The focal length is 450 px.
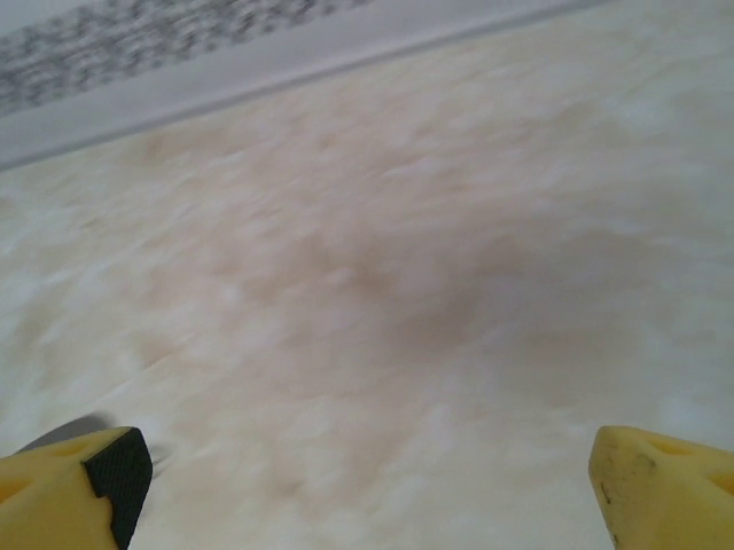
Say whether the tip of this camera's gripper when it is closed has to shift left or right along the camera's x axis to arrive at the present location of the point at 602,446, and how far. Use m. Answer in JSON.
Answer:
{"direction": "right", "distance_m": 0.047}

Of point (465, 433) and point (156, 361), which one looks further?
point (156, 361)

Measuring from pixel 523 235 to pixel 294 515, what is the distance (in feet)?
0.68

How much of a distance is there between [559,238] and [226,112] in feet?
1.08

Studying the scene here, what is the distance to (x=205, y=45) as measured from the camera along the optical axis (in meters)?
0.42

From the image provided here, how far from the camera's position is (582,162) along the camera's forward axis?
29.4 cm

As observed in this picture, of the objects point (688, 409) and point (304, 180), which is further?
point (304, 180)

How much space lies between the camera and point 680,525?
6.8cm

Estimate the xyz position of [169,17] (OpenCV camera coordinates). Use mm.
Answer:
(-178, -235, 401)

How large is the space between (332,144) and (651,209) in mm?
233

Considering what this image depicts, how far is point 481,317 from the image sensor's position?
261 millimetres

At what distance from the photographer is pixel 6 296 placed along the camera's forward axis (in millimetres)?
389

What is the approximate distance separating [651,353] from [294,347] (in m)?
0.20

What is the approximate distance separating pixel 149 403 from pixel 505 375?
225mm

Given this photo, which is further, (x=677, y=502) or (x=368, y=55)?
(x=368, y=55)

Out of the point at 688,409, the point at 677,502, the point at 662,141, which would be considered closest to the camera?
the point at 677,502

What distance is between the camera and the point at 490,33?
1.287ft

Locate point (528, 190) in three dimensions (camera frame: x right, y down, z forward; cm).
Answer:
(10.5, -5.8, 29.5)

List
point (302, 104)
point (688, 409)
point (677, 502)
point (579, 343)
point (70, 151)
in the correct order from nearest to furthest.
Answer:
point (677, 502) < point (688, 409) < point (579, 343) < point (302, 104) < point (70, 151)

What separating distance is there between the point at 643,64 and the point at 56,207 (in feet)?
1.71

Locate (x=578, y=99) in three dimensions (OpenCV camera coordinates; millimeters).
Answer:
(152, -130, 321)

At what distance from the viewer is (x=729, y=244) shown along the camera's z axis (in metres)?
0.24

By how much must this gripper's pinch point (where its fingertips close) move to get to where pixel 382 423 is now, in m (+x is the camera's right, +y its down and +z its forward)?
(0.008, 0.043, 0.153)

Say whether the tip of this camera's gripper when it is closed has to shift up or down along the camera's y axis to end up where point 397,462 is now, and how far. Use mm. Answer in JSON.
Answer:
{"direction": "down", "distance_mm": 60}

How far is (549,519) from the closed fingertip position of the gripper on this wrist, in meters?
0.16

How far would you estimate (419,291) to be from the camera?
0.919 ft

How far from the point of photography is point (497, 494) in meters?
0.21
